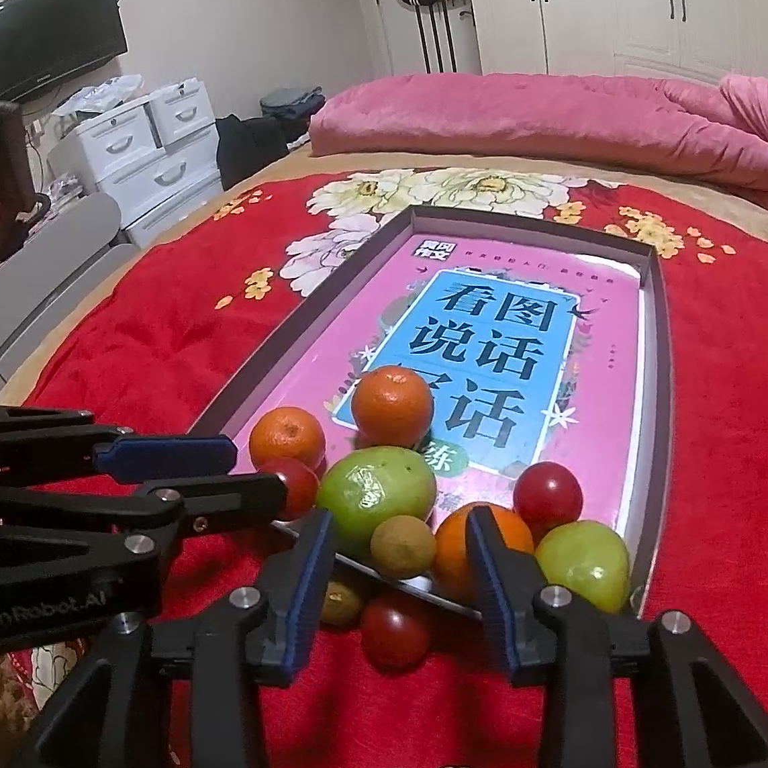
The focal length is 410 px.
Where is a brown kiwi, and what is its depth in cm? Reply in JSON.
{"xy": [402, 544], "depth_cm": 13.8}
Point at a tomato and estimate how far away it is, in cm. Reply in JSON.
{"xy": [395, 623], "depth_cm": 14.5}
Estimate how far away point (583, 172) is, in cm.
50.8
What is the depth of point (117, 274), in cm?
52.6
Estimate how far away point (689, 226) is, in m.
0.330
